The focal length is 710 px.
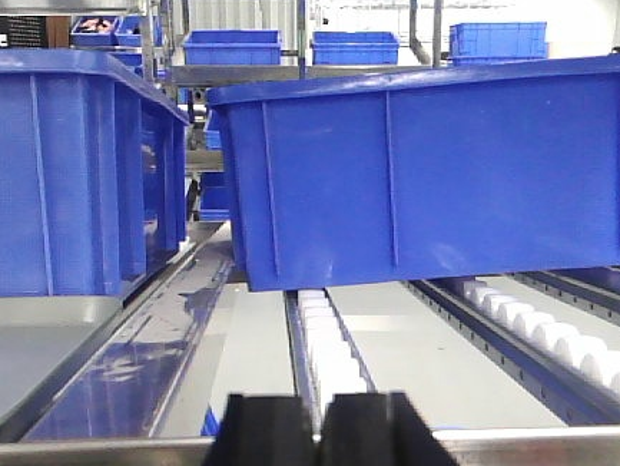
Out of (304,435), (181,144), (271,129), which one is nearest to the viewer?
(304,435)

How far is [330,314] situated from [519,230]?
0.624 ft

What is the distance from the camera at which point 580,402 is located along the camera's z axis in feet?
1.26

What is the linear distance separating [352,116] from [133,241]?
0.650ft

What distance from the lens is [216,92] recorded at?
1.807ft

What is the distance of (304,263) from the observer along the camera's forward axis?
579 mm

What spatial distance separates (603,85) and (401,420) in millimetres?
531

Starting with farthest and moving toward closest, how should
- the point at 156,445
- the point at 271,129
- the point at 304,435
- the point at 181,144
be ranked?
the point at 181,144 → the point at 271,129 → the point at 156,445 → the point at 304,435

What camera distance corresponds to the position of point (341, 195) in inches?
22.53

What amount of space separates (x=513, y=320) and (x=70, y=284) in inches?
12.76

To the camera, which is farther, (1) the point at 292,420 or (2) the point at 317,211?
(2) the point at 317,211

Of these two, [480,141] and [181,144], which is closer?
[480,141]

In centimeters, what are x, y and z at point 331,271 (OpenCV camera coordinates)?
(1.8, 3.2, 58.1)

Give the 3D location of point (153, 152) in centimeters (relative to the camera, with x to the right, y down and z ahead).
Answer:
(-17.6, -9.0, 79.9)

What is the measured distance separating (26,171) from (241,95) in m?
0.18

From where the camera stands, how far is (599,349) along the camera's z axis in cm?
43.9

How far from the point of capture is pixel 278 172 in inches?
22.32

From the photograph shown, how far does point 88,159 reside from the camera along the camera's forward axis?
0.44 m

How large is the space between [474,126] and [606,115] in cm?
10.5

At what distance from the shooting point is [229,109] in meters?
0.56

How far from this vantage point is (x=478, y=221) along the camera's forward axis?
58.3cm

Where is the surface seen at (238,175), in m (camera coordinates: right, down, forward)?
(-0.057, -0.046, 0.563)

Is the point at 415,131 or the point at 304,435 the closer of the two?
the point at 304,435
